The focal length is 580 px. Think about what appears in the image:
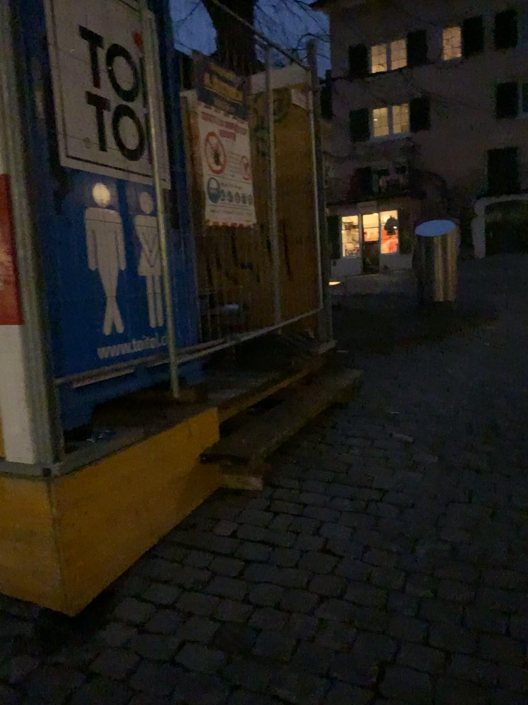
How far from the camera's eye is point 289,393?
3.88 metres

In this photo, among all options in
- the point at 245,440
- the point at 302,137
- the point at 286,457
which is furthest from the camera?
the point at 302,137

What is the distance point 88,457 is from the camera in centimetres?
218

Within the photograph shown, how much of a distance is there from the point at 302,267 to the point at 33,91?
110 inches

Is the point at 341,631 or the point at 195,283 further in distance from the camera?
the point at 195,283

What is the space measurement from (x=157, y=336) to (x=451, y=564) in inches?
64.1

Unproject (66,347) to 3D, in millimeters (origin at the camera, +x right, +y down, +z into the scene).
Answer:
(-756, 9, 2238)

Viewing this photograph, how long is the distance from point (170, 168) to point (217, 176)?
0.35 m

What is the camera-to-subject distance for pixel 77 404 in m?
2.29

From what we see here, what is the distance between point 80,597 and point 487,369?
3.68m

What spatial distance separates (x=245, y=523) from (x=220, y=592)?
1.67 ft

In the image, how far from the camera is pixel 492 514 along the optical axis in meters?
2.61

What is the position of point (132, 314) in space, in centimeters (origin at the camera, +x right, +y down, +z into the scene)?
(-59, -14, 264)

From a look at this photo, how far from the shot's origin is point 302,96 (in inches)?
169

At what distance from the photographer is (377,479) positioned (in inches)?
119

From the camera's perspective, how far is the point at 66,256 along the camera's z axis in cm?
224

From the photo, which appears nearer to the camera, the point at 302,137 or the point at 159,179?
the point at 159,179

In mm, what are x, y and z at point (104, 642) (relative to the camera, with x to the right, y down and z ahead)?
(-527, 987, 1939)

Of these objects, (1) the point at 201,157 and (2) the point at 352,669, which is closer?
(2) the point at 352,669

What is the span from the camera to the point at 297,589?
216 centimetres

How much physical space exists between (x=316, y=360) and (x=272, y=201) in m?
1.22

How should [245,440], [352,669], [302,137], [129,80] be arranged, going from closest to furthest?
[352,669]
[129,80]
[245,440]
[302,137]

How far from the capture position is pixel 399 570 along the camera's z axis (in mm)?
2244
